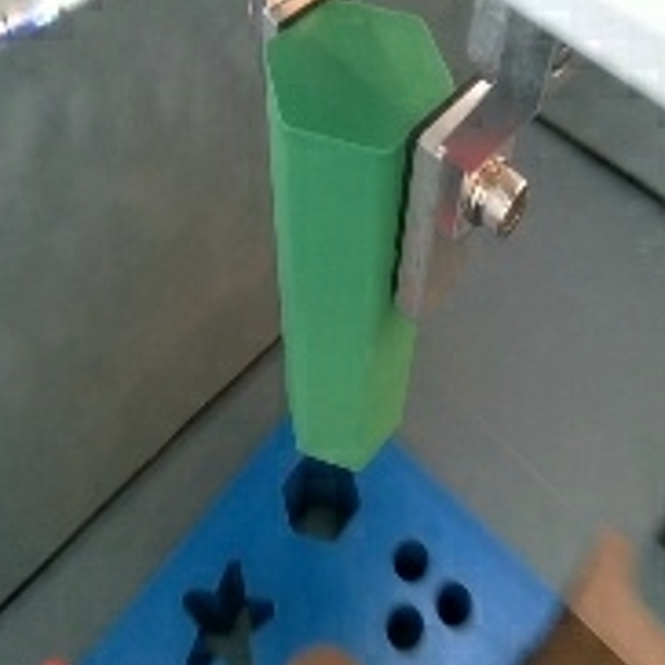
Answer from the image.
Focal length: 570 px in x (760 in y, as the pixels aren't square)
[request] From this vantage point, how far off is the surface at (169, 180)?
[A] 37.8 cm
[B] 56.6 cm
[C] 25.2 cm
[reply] A
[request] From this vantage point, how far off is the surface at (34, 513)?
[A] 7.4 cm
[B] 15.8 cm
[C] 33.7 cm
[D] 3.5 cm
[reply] C
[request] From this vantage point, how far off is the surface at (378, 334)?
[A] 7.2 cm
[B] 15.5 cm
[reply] B
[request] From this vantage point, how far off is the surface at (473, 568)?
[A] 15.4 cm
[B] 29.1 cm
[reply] B
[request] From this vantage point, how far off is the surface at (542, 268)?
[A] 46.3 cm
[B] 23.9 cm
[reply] A
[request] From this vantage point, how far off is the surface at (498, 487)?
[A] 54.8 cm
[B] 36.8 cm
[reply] B
